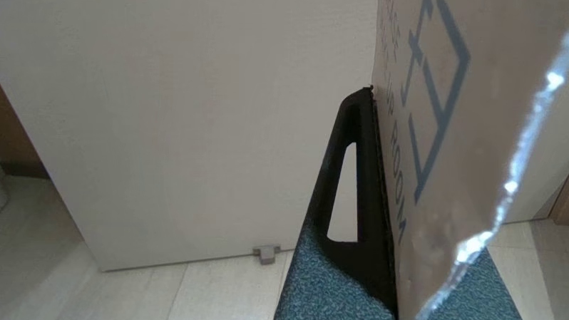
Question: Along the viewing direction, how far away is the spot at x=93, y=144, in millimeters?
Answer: I'd say 690 millimeters.

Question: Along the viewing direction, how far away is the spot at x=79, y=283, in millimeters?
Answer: I'd say 929 millimeters.

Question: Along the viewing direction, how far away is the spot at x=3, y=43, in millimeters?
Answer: I'd say 565 millimeters.

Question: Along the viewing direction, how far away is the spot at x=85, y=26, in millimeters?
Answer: I'd say 555 millimeters.

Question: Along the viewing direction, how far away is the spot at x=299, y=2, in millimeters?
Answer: I'd say 548 millimeters.

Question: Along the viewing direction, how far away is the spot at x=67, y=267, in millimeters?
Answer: I'd say 959 millimeters.

